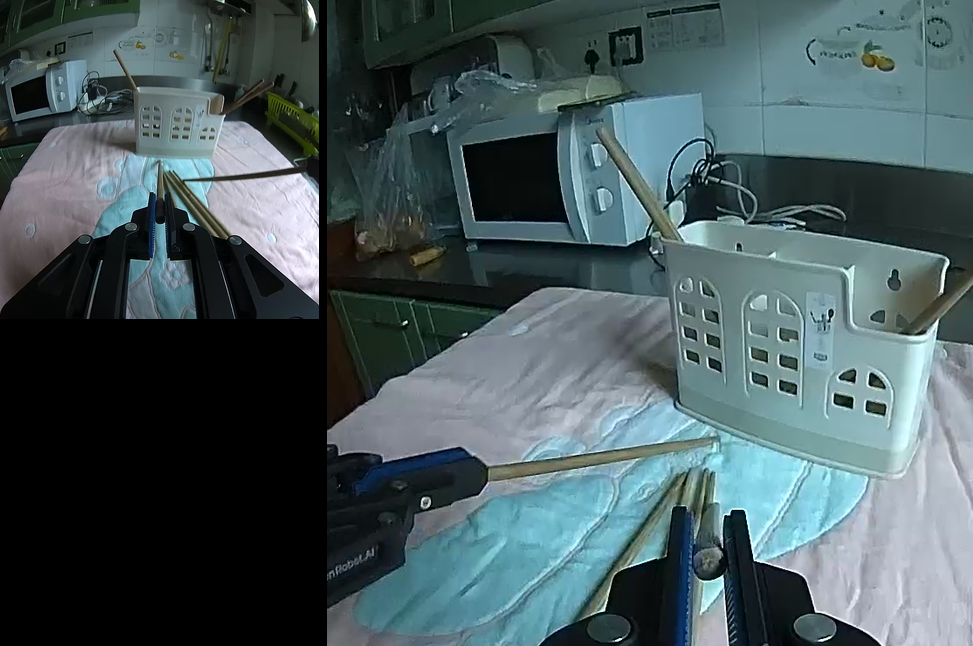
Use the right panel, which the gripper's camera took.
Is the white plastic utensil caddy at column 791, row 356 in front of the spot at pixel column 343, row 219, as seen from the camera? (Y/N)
Y
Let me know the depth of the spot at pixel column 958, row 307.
23.6 in
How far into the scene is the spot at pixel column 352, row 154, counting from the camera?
46.3 in
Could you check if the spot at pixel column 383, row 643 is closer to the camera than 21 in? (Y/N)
Y
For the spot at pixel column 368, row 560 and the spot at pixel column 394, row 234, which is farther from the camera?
The spot at pixel column 394, row 234
